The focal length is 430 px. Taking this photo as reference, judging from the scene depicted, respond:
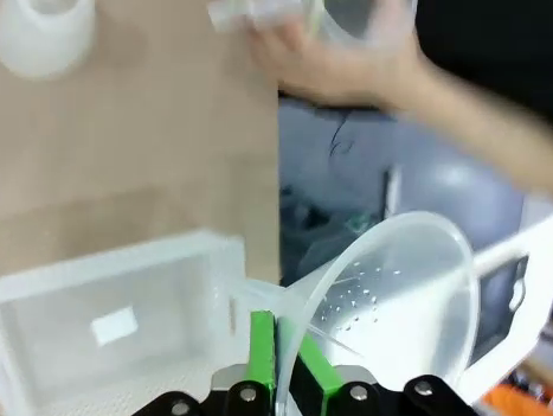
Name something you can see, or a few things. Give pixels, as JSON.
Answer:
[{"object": "clear funnel", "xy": [396, 328]}]

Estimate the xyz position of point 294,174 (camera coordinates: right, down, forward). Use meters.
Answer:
(0.071, -0.133, 1.714)

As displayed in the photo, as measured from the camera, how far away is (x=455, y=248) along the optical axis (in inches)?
7.52

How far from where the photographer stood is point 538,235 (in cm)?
121.6

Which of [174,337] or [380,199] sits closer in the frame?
[174,337]

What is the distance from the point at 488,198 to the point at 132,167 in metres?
2.844

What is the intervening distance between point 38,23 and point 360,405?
0.421 metres

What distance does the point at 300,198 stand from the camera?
1.685 metres

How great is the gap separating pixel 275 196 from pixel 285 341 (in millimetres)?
431

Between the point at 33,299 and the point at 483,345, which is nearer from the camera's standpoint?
the point at 33,299

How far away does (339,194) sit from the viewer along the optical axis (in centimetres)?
188.5

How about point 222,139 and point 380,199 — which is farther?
point 380,199

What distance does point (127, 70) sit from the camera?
41.3 cm

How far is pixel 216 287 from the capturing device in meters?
0.544

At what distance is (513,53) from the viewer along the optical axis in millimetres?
339

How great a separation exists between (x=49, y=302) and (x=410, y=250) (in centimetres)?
39.6

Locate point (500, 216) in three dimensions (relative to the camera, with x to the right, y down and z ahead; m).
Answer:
(1.687, 0.046, 2.942)

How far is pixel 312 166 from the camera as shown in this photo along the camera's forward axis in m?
1.755
